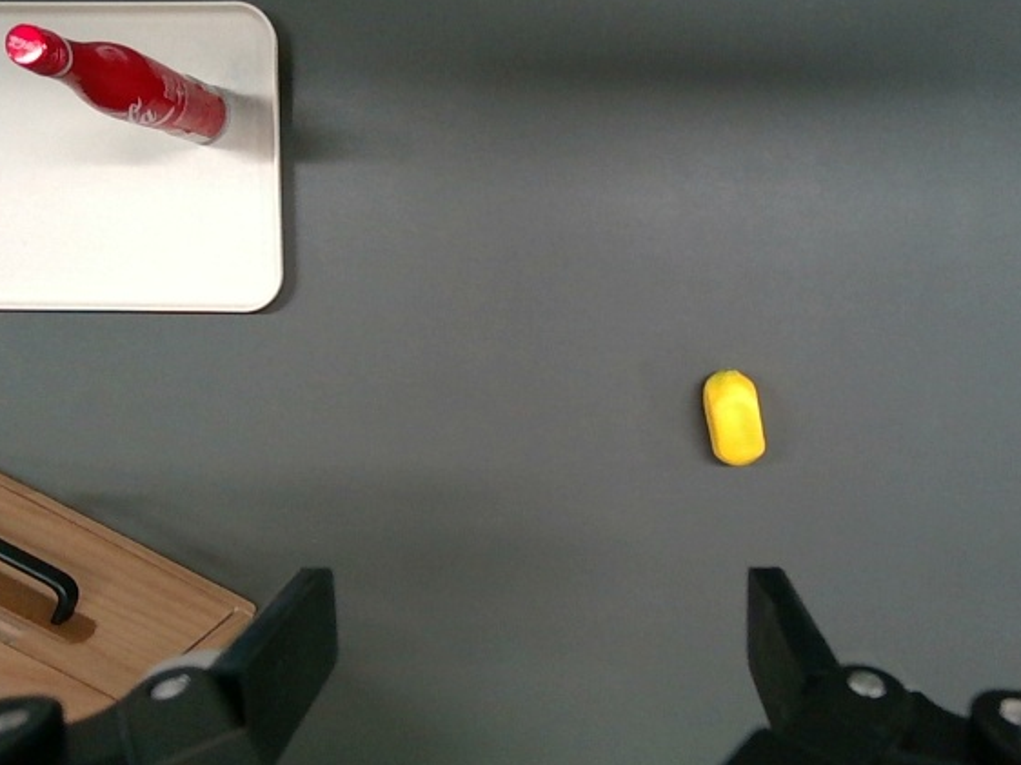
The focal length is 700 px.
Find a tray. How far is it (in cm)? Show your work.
Location: (115, 213)
Endpoints: (134, 4), (134, 309)
Size in the image = 309 − 4 = 305 px
Actual size ≈ 26.6 cm
Depth = focal length × actual size / size in the image = 700 × 26.6 / 305 = 61.0 cm
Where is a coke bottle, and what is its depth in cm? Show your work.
Location: (129, 86)
Endpoints: (100, 111), (130, 49)
Size in the image = √((130 − 100)² + (111 − 49)²) = 69 px
Actual size ≈ 4.9 cm
Depth = focal length × actual size / size in the image = 700 × 4.9 / 69 = 49.7 cm
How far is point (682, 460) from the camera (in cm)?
62.3
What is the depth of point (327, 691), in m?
0.65
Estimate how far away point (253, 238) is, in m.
0.62
